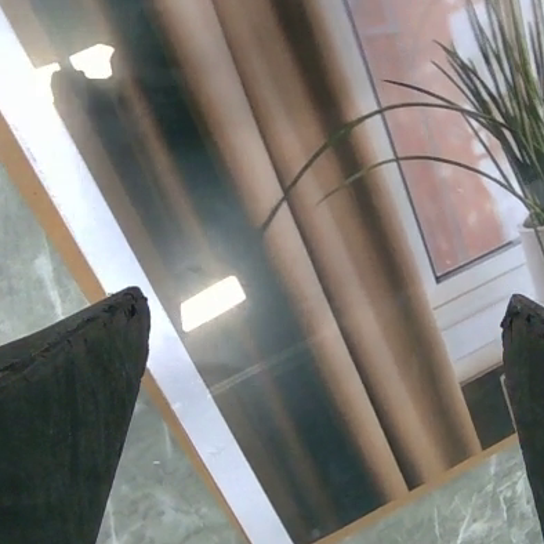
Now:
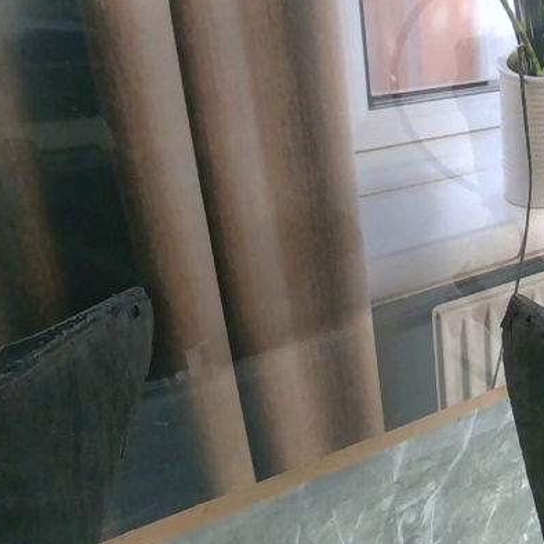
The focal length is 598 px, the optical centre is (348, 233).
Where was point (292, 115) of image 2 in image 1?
[392, 301]
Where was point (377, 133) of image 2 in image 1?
[445, 294]
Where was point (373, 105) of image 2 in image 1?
[439, 280]
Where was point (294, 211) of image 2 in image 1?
[403, 349]
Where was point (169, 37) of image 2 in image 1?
[319, 287]
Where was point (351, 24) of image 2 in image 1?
[417, 243]
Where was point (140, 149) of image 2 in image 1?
[315, 344]
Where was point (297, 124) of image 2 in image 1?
[396, 305]
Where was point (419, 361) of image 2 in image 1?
[497, 407]
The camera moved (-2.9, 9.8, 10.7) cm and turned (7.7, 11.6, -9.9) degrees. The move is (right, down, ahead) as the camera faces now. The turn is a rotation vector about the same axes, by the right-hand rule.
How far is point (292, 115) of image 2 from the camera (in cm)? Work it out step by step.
Same point in image 1: (392, 301)
Lens distortion: small
Corrected for the turn = (392, 301) rotated by (-7.7, -11.6, 9.9) degrees = (250, 381)
Shift in y = 381 - 115 = 266 px
Pixels from centre = 381 - 233 = 148 px
Depth = (focal length * move down - pixels from centre * move ahead) / shift = (598 * 9.8 - 148 * 10.7) / 266 = (5860.4 - 1583.6) / 266 = 4276.8 / 266 = 16.1 cm
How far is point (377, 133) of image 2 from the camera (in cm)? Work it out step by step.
Same point in image 1: (445, 294)
Lens distortion: small
Corrected for the turn = (445, 294) rotated by (-7.7, -11.6, 9.9) degrees = (305, 381)
Shift in y = 381 - 133 = 248 px
Pixels from centre = 381 - 233 = 148 px
Depth = (focal length * move down - pixels from centre * move ahead) / shift = (598 * 9.8 - 148 * 10.7) / 248 = (5860.4 - 1583.6) / 248 = 4276.8 / 248 = 17.2 cm
